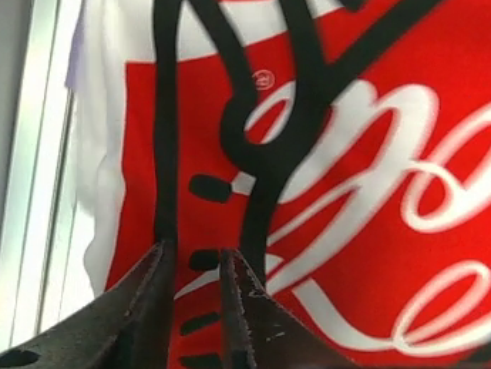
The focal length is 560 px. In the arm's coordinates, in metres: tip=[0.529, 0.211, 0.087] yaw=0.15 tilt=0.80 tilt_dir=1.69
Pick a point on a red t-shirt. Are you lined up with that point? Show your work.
Red t-shirt: at (449, 61)
Where the gripper would land if lowered vertically: (196, 255)
Error right in the picture ≈ 0.062 m
Error up in the picture ≈ 0.051 m
Picture right, in the arm's axes = (cos(yaw), sin(yaw)) = (cos(0.15), sin(0.15)) = (0.989, 0.149)
Picture up, in the arm's axes = (-sin(yaw), cos(yaw)) = (-0.149, 0.989)
Move = error right × picture right + error up × picture up = 0.062 × (0.989, 0.149) + 0.051 × (-0.149, 0.989) = (0.054, 0.060) m
Target = tip + move = (0.529, 0.211) + (0.054, 0.060) = (0.583, 0.271) m
Length of the move = √(0.054² + 0.060²) = 0.081 m
Lined up (within 0.02 m)? 0.081 ≥ 0.02, so no
